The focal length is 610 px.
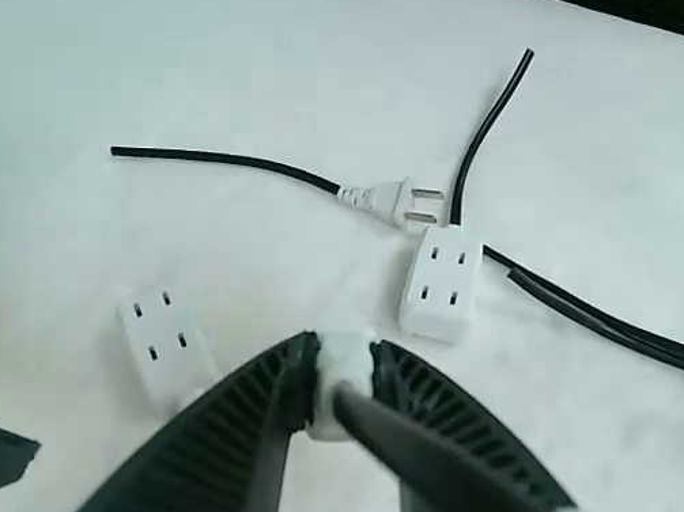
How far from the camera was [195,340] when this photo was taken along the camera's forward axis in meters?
0.26

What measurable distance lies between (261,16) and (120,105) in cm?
10.8

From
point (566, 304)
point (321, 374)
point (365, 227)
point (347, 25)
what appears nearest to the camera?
point (321, 374)

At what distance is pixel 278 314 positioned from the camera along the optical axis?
0.877ft

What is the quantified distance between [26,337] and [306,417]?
7.50 inches

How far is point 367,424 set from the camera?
9.0 cm

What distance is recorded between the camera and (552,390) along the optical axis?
0.792 feet

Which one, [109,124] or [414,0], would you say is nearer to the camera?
[109,124]

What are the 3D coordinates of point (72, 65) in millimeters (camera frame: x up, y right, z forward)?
(112, -158, 373)

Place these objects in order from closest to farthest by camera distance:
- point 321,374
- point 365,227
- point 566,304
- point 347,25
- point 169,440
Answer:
point 169,440 < point 321,374 < point 566,304 < point 365,227 < point 347,25

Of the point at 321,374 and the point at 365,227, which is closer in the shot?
the point at 321,374

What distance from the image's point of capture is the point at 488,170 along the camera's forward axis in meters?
0.31

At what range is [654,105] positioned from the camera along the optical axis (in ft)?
1.09

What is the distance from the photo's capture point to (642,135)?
32.1cm

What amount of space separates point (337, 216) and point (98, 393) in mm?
129

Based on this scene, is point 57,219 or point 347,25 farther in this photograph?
point 347,25

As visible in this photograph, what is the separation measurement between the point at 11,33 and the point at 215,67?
0.14 m

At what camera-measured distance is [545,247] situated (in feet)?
0.93

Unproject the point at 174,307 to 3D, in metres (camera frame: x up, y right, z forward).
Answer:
(-0.022, -0.072, 0.269)

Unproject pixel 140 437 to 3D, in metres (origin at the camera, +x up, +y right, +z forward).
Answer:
(-0.069, -0.076, 0.238)

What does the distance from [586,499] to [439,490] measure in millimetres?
168

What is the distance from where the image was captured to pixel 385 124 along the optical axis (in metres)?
0.33

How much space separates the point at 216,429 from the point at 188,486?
1.3cm
